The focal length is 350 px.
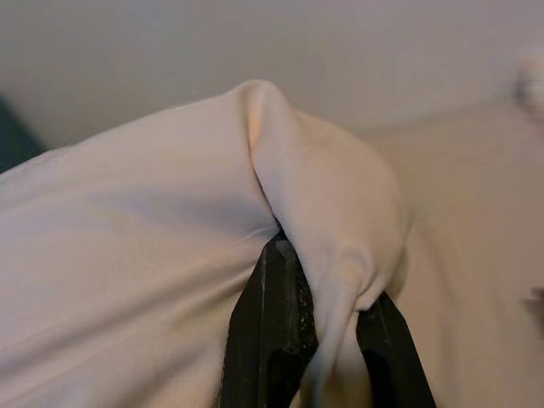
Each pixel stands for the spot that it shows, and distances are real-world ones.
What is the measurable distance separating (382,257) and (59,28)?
0.99 meters

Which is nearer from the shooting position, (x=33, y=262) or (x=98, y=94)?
(x=33, y=262)

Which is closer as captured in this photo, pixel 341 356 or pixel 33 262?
pixel 341 356

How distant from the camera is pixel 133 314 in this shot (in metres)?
0.09

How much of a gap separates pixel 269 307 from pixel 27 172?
0.13 m

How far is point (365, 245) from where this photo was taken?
7.6cm

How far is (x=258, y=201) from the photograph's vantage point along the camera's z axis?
0.10m

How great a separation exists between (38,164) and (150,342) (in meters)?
0.10

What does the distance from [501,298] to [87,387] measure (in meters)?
0.51

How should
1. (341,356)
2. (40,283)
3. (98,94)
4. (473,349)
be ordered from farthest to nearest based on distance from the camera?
(98,94) → (473,349) → (40,283) → (341,356)

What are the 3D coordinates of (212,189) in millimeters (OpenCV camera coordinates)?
(-19, -4, 108)

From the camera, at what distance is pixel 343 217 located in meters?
0.08

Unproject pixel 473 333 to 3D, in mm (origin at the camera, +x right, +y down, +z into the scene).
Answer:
(252, 165, 428)

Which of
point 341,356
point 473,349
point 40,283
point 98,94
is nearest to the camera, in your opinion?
point 341,356

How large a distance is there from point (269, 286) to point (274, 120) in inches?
2.43

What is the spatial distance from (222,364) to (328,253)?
35mm

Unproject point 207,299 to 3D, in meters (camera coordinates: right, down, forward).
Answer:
(-0.017, 0.026, 0.092)

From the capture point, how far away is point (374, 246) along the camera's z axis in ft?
0.25

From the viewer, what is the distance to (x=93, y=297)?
9.1 centimetres

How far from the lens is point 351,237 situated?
0.08 m

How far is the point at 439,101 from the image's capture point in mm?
837

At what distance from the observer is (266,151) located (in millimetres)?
109

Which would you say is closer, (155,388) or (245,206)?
(155,388)
